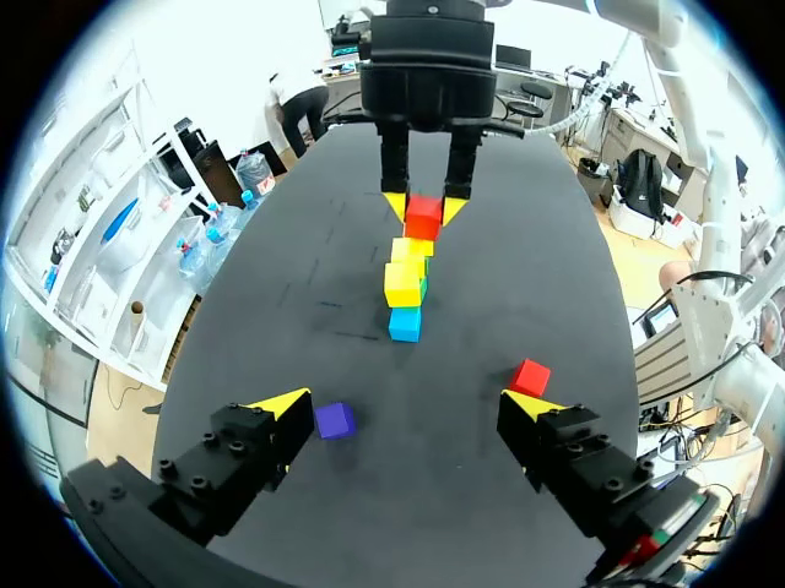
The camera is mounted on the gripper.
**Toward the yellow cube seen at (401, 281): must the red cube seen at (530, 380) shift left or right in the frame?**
Left.

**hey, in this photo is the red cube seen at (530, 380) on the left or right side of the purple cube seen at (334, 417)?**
Right.

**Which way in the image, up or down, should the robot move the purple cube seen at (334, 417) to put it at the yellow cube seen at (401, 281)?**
Up.

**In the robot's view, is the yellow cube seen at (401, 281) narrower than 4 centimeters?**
Yes.

